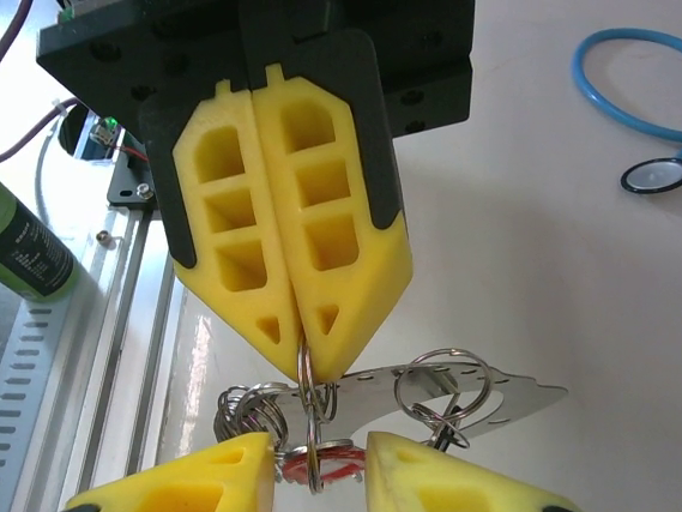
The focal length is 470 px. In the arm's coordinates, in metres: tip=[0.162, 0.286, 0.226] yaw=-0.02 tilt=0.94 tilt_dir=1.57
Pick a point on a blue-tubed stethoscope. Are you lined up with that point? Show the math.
Blue-tubed stethoscope: pixel (661, 174)
Spot straight below the gripper: (329, 504)
Gap right in the picture ≈ 0.258 m
Gap up in the picture ≈ 0.229 m
Picture right, in the arm's axes = (cos(yaw), sin(yaw)) = (cos(-0.02), sin(-0.02)) = (1.000, -0.020)
Picture up, in the arm's axes = (-sin(yaw), cos(yaw)) = (0.020, 1.000)
Move = gap right · picture right + gap up · picture up = 0.258 · (1.000, -0.020) + 0.229 · (0.020, 1.000) = (0.263, 0.224) m
Target = tip + move = (0.162, 0.286) + (0.263, 0.224) = (0.425, 0.510) m
Distance to move = √(0.263² + 0.224²) = 0.345 m
Lined up (within 0.02 m)? 0.345 ≥ 0.02, so no
